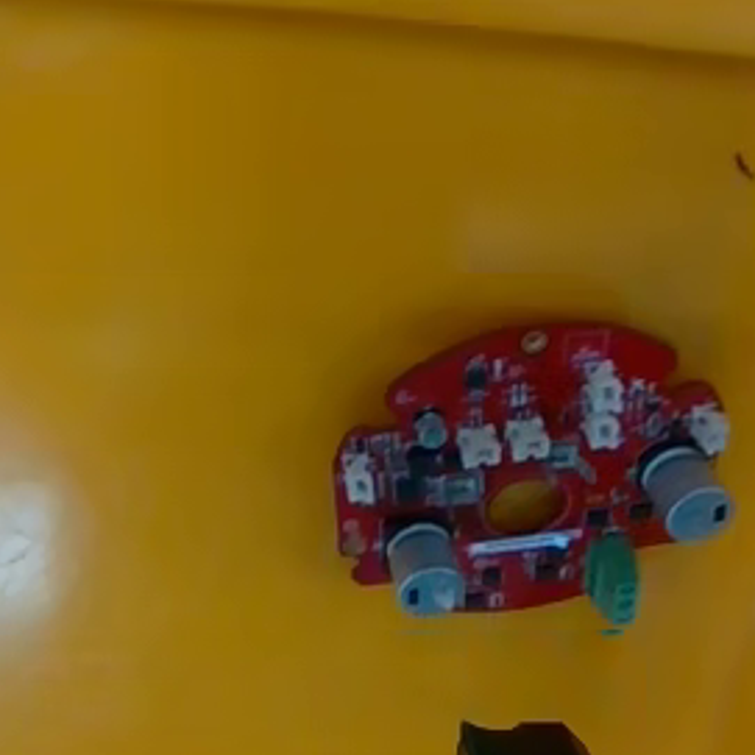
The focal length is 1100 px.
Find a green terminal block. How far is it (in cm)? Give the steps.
Location: (608, 572)
Endpoints: (612, 530), (612, 631)
Apparent span = 631 − 530 = 101 px
Physical span ≈ 2.4 cm
Distance from the camera = focal length × physical span / apparent span = 1100 × 2.4 / 101 = 26.1 cm
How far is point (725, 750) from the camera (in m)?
0.302
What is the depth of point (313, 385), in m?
0.254
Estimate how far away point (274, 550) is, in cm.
27.1
